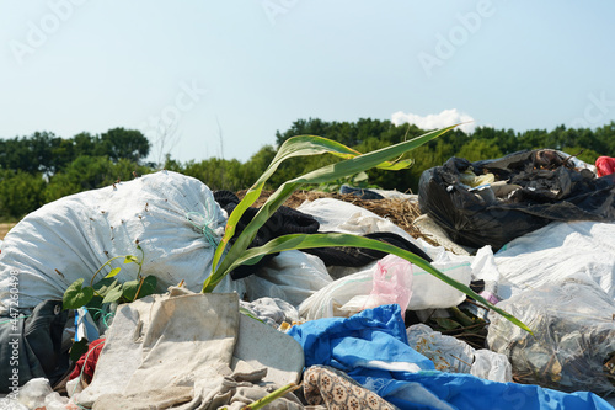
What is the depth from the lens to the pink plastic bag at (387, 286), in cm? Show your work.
Edges: (392, 255), (376, 306)
True size across the view ≈ 25.7 cm
Apparent size = √((392 - 376)² + (306 - 255)²) = 53 px
Focal length ≈ 500 px
Depth = focal length · true size / apparent size = 500 · 25.7 / 53 = 242.5 cm
